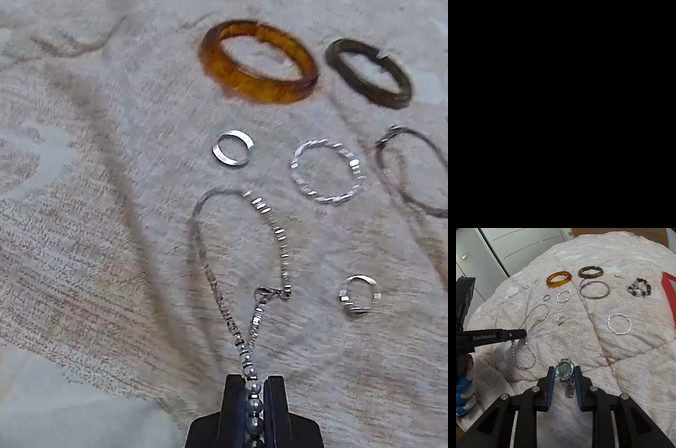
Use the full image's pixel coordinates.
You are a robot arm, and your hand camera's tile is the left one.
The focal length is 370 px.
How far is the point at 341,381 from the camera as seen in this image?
0.492 ft

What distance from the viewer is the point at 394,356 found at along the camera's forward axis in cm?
16.3

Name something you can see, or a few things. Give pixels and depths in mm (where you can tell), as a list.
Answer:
- blanket [34, 242]: 149 mm
- amber bangle [259, 69]
- necklace [246, 266]

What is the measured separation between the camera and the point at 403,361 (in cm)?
16.2

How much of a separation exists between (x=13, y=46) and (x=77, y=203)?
0.462 feet

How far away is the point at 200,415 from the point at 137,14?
0.833 feet

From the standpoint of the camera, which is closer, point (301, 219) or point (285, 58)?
point (301, 219)

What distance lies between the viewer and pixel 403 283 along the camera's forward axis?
7.27 inches

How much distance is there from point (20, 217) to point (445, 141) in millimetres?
292

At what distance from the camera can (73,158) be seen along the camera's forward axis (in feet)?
0.567

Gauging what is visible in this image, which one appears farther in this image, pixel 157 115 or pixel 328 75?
pixel 328 75

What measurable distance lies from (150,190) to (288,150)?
8.3cm

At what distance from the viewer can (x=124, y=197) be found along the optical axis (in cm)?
16.9

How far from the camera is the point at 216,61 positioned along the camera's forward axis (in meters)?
0.226

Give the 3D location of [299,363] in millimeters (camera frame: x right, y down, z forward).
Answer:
(32, 60, 150)

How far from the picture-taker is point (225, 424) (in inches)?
3.24

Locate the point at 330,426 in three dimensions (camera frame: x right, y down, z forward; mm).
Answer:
(45, 86, 138)

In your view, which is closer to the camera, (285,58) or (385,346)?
(385,346)
